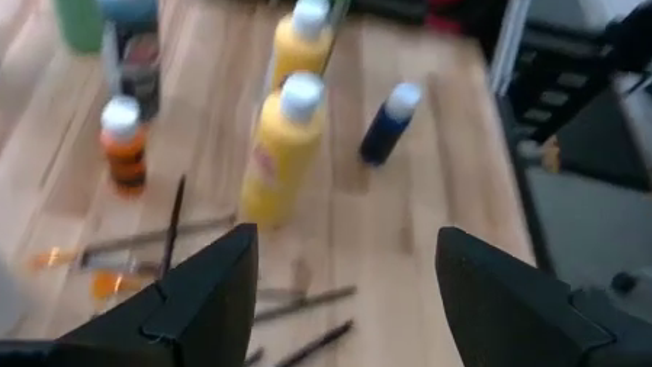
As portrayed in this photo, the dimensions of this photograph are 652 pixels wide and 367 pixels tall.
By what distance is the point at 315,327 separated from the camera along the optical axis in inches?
16.12

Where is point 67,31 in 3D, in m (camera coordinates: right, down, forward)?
(-0.277, -0.163, 0.485)

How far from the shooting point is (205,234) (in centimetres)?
43.0

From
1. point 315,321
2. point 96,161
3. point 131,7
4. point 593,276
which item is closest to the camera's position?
point 131,7

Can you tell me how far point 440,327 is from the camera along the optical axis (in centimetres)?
44.1

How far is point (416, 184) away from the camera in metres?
0.527

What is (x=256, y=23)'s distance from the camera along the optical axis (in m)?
0.606

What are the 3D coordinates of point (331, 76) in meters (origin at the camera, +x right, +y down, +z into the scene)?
(0.006, -0.135, 0.588)

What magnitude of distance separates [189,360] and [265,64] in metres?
0.537

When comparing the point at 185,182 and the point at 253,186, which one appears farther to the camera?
the point at 185,182

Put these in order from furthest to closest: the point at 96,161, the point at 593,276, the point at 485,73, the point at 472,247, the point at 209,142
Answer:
the point at 593,276, the point at 485,73, the point at 209,142, the point at 96,161, the point at 472,247

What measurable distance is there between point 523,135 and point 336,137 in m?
0.489

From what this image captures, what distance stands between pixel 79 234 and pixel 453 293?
0.385m

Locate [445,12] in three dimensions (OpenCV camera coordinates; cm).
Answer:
(9.4, -13.6, 37.3)

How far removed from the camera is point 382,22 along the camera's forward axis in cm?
68.0

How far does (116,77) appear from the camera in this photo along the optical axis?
0.423m

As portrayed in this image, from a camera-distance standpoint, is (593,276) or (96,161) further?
(593,276)

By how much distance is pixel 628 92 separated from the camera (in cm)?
230.8

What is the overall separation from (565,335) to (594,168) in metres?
2.139

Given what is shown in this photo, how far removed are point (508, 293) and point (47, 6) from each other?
24.38 inches

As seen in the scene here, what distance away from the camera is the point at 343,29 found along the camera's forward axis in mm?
647

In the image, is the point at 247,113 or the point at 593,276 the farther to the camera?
the point at 593,276

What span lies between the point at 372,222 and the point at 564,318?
419 millimetres
